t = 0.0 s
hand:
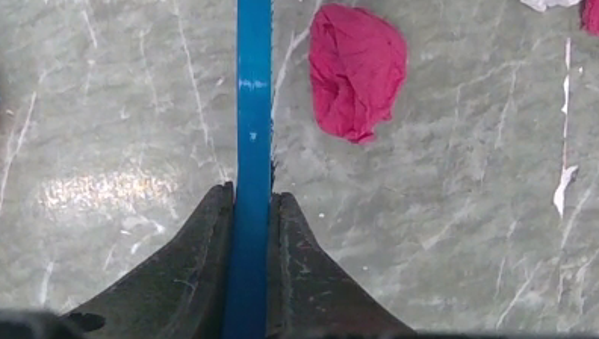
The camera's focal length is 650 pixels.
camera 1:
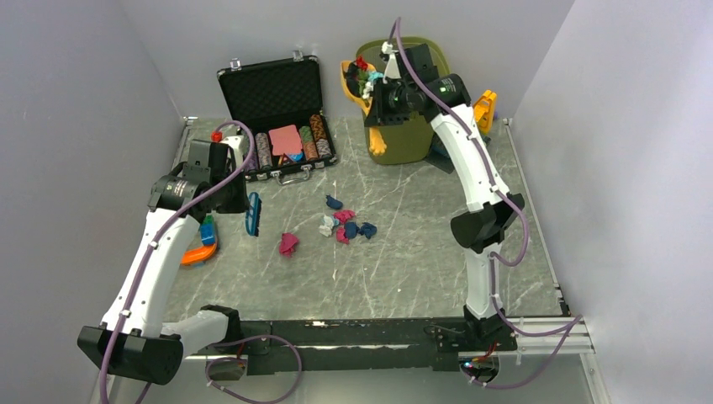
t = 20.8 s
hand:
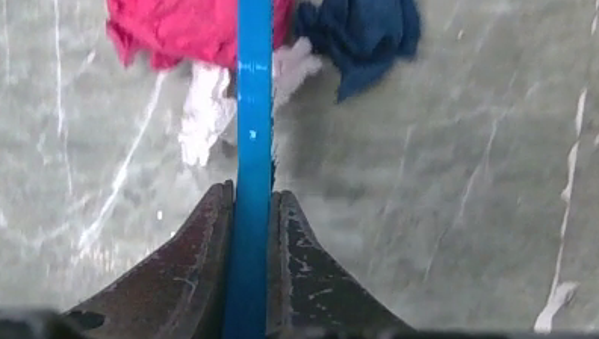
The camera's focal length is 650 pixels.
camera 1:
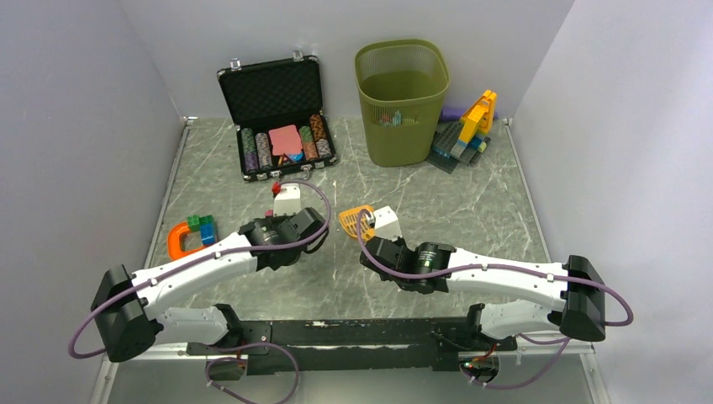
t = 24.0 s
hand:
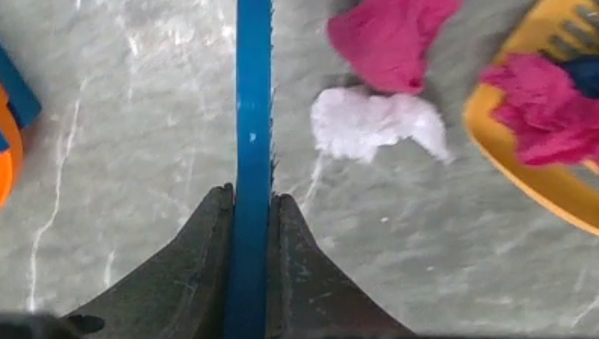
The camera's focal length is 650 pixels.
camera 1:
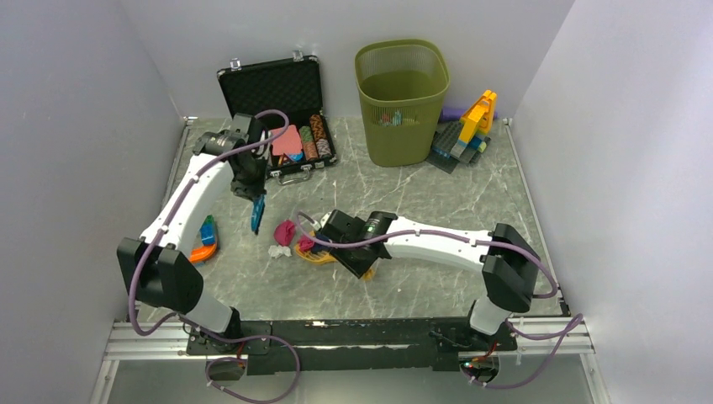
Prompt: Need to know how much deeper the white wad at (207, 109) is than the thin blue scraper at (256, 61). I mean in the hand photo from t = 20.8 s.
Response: about 110 mm

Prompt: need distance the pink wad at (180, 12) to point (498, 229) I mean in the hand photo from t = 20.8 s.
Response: about 153 mm

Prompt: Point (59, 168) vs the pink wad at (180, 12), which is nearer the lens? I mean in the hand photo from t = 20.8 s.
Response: the pink wad at (180, 12)

